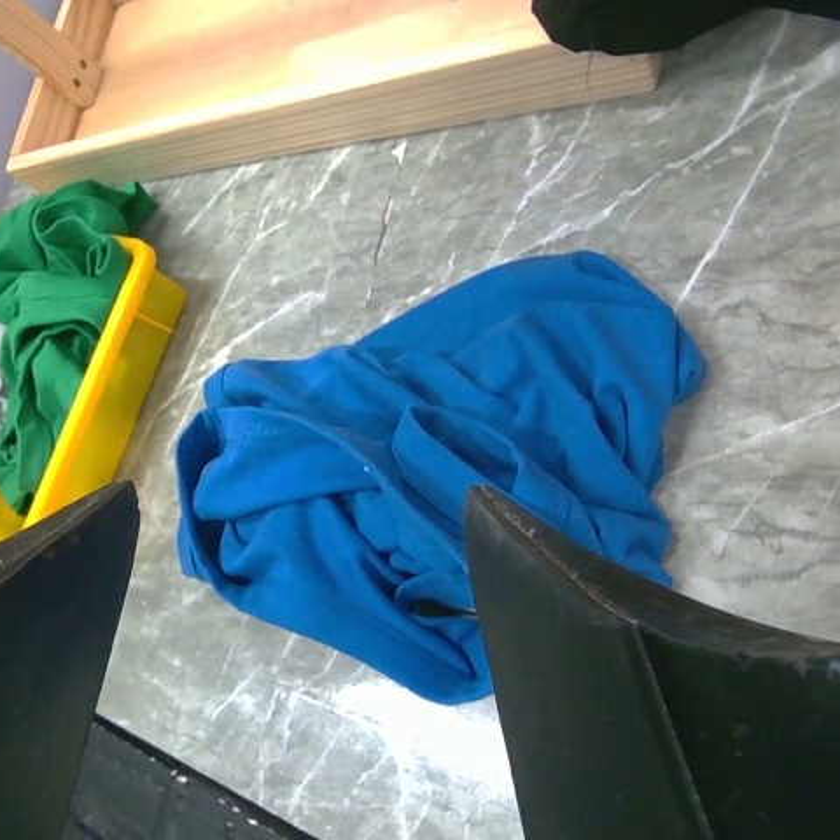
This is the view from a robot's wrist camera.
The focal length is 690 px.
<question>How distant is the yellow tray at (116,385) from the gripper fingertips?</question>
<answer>Looks like 38.1 cm.</answer>
